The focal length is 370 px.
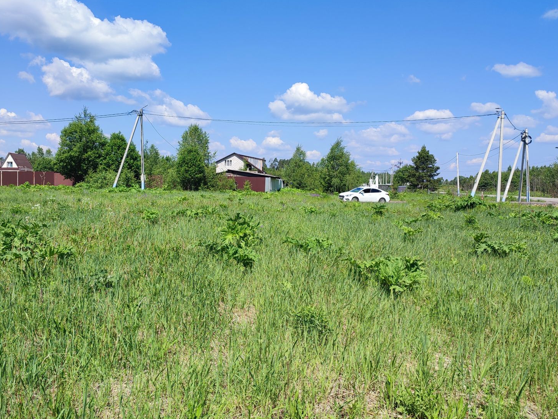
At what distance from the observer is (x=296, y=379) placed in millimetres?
3089

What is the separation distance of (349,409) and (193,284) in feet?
8.99

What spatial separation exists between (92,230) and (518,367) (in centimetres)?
822

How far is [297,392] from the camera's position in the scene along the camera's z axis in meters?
2.79

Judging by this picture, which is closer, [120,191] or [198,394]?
[198,394]

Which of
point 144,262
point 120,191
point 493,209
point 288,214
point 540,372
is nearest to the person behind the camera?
point 540,372

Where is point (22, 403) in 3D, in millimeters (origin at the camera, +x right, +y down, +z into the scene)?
(-1735, 1307, 2399)

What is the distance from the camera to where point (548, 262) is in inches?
310

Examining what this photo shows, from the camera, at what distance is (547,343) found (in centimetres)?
411

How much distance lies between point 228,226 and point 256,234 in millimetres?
1456

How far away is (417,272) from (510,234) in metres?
7.43

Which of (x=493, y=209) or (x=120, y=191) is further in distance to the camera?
(x=120, y=191)

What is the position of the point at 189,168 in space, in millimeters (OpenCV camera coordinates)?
(-11606, -5219, 46372)

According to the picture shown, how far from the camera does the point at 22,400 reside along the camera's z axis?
8.02ft

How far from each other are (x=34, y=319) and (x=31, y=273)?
1.67 metres

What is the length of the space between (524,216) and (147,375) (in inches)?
707

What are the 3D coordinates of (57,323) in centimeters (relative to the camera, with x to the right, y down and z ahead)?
(-221, 113, 354)

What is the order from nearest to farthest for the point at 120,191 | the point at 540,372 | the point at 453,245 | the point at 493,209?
the point at 540,372, the point at 453,245, the point at 493,209, the point at 120,191

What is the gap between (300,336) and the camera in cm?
381

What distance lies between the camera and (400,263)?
5732 mm

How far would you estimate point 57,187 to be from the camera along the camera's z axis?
3371cm

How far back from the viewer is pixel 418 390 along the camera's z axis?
3.01 metres
